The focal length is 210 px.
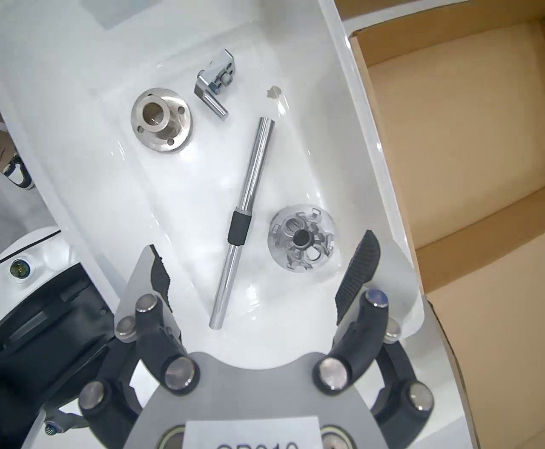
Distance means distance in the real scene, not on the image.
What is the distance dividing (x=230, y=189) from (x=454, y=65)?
284 mm

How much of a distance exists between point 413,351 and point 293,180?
28.4cm

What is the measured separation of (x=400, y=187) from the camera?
23.2 centimetres

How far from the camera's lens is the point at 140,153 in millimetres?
204

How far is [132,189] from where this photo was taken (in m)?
0.209

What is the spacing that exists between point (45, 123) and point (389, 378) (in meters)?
0.325

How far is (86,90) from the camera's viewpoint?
187 mm

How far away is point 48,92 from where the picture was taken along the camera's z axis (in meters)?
0.183

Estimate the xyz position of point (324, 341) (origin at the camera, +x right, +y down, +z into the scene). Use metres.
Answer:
(0.073, 0.157, 0.259)

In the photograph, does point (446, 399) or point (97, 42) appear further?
point (446, 399)

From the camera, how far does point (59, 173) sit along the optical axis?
19.6cm

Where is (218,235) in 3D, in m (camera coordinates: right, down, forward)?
(-0.054, 0.019, 0.226)

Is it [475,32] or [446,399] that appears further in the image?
[446,399]

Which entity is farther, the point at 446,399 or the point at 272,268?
the point at 446,399

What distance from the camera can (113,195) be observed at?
207mm

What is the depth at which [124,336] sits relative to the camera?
0.076 m

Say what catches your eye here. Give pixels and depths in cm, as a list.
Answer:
- flanged hub (161,119): 19.1 cm
- finned round casting (302,244): 18.9 cm
- black sleeve (242,217): 20.9 cm
- pin (215,85): 18.5 cm

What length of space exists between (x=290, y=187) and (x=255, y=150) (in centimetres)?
5.3
